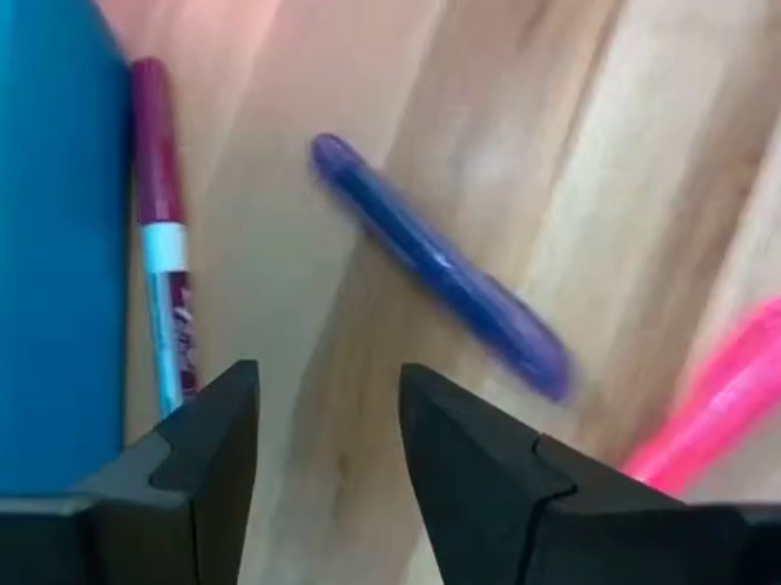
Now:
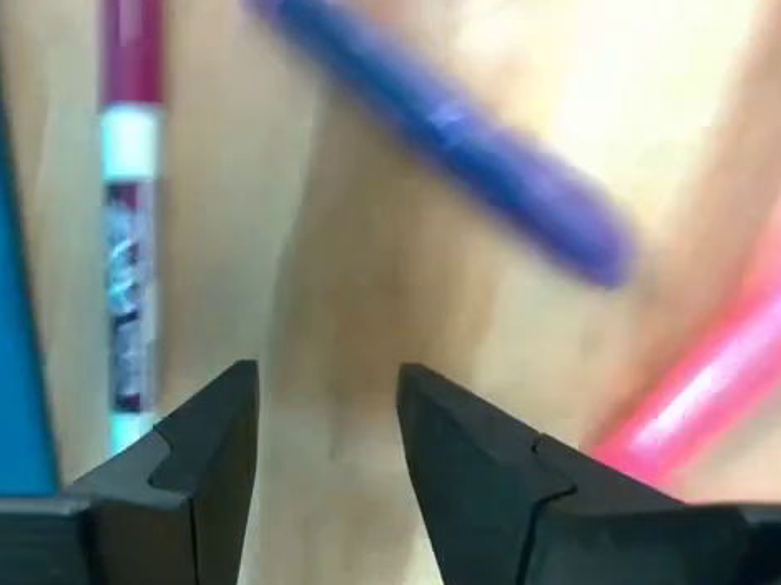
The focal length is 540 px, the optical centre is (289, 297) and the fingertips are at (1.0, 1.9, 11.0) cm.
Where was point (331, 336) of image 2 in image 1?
[344, 420]
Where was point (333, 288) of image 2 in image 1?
[349, 384]
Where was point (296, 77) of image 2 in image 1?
[338, 225]
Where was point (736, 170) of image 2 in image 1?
[657, 326]
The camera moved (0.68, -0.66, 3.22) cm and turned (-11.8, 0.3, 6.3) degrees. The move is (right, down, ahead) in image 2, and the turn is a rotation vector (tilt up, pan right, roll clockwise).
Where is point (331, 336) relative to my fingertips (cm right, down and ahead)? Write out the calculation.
In image 1: (344, 420)
Lens distortion: small
Without the rotation = (344, 420) rotated by (11.8, -0.3, -6.3) degrees = (347, 301)
Shift in y = 301 - 336 = -35 px
Pixels from centre = 301 - 297 = 4 px
Depth = (focal length · move down - pixels from centre · move ahead) / shift = (540 · (-0.66) - 4 · 3.22) / (-35) = (-356.4 - 12.88) / (-35) = -369.28 / (-35) = 10.6 cm
Right of the camera = (x - centre x) · depth / focal length = (331 - 289) · 10.6 / 540 = 0.8 cm
Down from the camera = (y - centre y) · depth / focal length = (336 - 297) · 10.6 / 540 = 0.8 cm
From the fingertips = (right, down, depth) - fingertips = (0.8, 0.8, 10.6) - (1.0, 1.9, 11.0) = (-0.2, -1.1, -0.4) cm
Between the fingers? maybe
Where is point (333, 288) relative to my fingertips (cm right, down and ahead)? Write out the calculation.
In image 1: (349, 384)
Lens distortion: small
Without the rotation = (349, 384) rotated by (11.8, -0.3, -6.3) degrees = (349, 265)
Shift in y = 265 - 288 = -23 px
Pixels from centre = 265 - 297 = -32 px
Depth = (focal length · move down - pixels from centre · move ahead) / shift = (540 · (-0.66) - (-32) · 3.22) / (-23) = (-356.4 - (-103.04)) / (-23) = -253.36 / (-23) = 11.0 cm
Right of the camera = (x - centre x) · depth / focal length = (333 - 289) · 11.0 / 540 = 0.9 cm
Down from the camera = (y - centre y) · depth / focal length = (288 - 297) · 11.0 / 540 = -0.2 cm
From the fingertips = (right, down, depth) - fingertips = (0.9, -0.2, 11.0) - (1.0, 1.9, 11.0) = (-0.1, -2.1, 0.0) cm
Between the fingers? no
